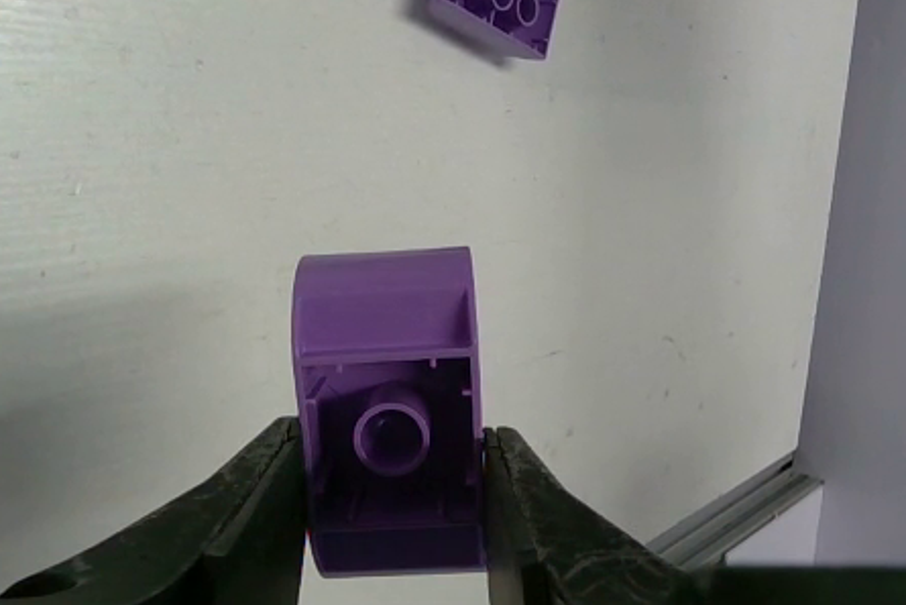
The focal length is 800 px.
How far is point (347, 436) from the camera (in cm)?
14.5
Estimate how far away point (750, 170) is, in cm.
52.7
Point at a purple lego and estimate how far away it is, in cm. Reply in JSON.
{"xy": [385, 322], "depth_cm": 13.5}
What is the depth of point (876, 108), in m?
0.638
